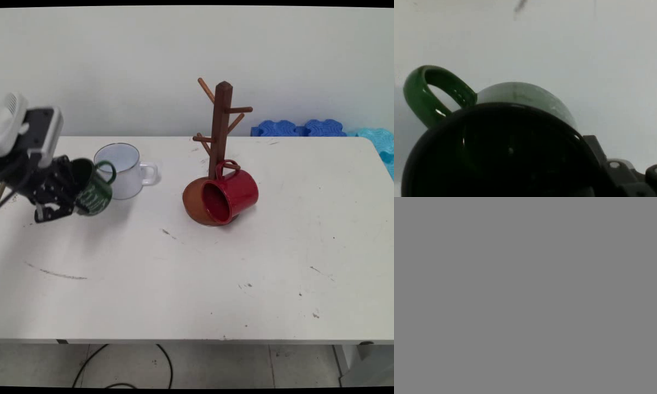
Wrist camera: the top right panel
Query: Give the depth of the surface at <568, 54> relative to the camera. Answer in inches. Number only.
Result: 13.7
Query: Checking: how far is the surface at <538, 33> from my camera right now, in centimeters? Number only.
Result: 35.5
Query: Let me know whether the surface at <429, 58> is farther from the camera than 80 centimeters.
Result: no
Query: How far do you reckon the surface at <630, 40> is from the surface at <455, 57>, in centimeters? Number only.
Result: 17.3
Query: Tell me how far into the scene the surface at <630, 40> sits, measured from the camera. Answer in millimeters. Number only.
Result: 335
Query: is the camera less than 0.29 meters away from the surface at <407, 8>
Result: no
